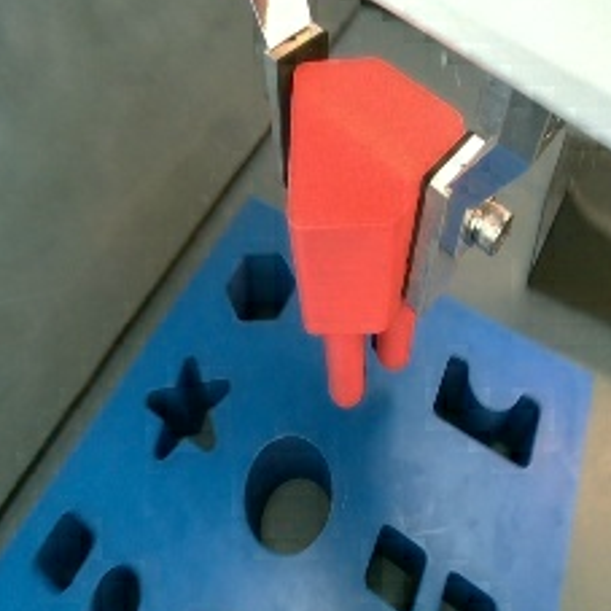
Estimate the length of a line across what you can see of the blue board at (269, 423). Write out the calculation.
Real size ≈ 25.2 cm
Endpoints: (95, 423), (585, 423)
Apparent size = 585 − 95 = 490 px
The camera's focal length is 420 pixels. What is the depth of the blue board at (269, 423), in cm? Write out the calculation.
Depth = focal length × real size ÷ apparent size = 420 × 25.2 ÷ 490 = 21.6 cm
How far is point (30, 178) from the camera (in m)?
0.255
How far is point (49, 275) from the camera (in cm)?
26.2
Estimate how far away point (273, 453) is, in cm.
21.9
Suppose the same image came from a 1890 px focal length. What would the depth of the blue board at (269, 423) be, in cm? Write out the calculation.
Depth = focal length × real size ÷ apparent size = 1890 × 25.2 ÷ 490 = 97.2 cm
